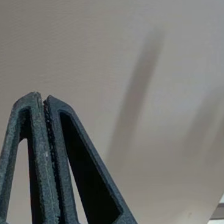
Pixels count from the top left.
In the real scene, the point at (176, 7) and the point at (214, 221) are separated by 0.690 m, point to point.
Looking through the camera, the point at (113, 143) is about 0.632 m away.
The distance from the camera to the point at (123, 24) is 0.500 m.
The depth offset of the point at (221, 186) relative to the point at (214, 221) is -0.258 m.
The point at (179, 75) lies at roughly 0.583 m from the camera.
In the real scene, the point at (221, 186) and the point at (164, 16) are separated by 0.402 m, point to point.
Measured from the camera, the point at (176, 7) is 0.511 m away.
